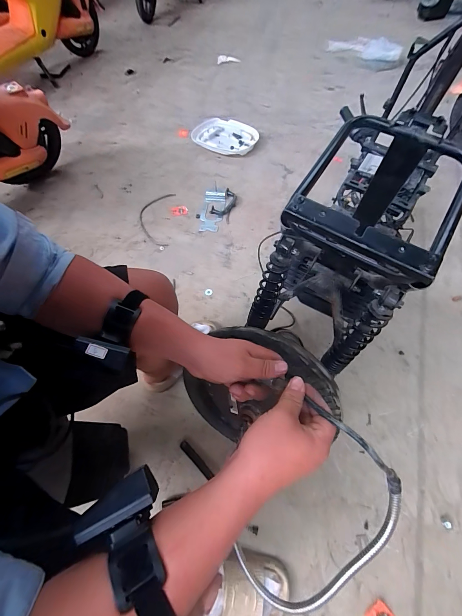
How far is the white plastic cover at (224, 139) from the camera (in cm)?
154.5
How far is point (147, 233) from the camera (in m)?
1.252
